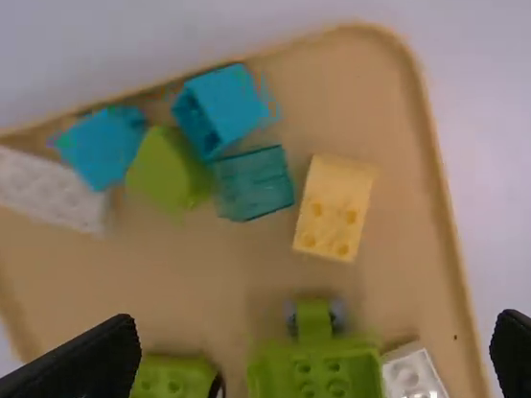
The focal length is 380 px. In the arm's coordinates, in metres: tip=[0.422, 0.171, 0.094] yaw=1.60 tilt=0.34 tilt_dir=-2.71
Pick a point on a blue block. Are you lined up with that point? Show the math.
Blue block: at (254, 183)
Spot straight below the gripper: (342, 239)
Gap right in the image ~ -0.044 m
Gap up in the image ~ 0.028 m
Image right, in the arm's axes = (cos(yaw), sin(yaw)) = (cos(1.60), sin(1.60)) = (-0.029, 1.000)
Image up, in the arm's axes = (-sin(yaw), cos(yaw)) = (-1.000, -0.029)
Move = gap right * image right + gap up * image up = -0.044 * (-0.029, 1.000) + 0.028 * (-1.000, -0.029) = (-0.027, -0.045) m
New position = tip + move = (0.422, 0.171) + (-0.027, -0.045) = (0.395, 0.126) m
Distance to move = sqrt((-0.027)**2 + (-0.045)**2) = 0.052 m
Lined up (within 0.02 m)? 0.052 >= 0.02, so no
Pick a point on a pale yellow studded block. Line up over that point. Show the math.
Pale yellow studded block: at (339, 183)
Spot straight below the gripper: (342, 239)
Gap right in the image ~ -0.001 m
Gap up in the image ~ 0.028 m
Image right, in the arm's axes = (cos(yaw), sin(yaw)) = (cos(1.60), sin(1.60)) = (-0.029, 1.000)
Image up, in the arm's axes = (-sin(yaw), cos(yaw)) = (-1.000, -0.029)
Move = gap right * image right + gap up * image up = -0.001 * (-0.029, 1.000) + 0.028 * (-1.000, -0.029) = (-0.028, -0.002) m
New position = tip + move = (0.422, 0.171) + (-0.028, -0.002) = (0.394, 0.169) m
Distance to move = sqrt((-0.028)**2 + (-0.002)**2) = 0.028 m
Lined up before the move (within 0.02 m)? 0.028 >= 0.02, so no
